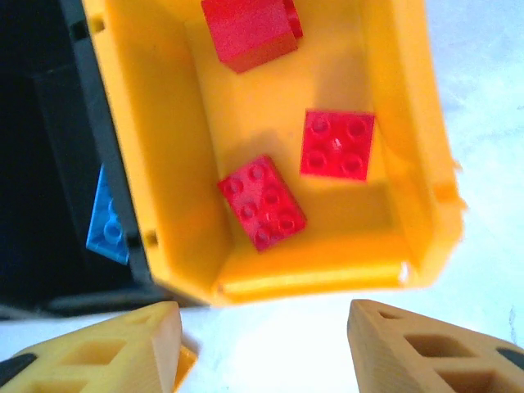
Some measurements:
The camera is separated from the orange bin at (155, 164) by 5.6 inches.
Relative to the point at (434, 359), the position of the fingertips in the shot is higher.
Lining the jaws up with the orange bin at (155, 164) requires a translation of 1.9 inches to the left and 0.9 inches up.
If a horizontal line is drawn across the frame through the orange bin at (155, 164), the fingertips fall below it.
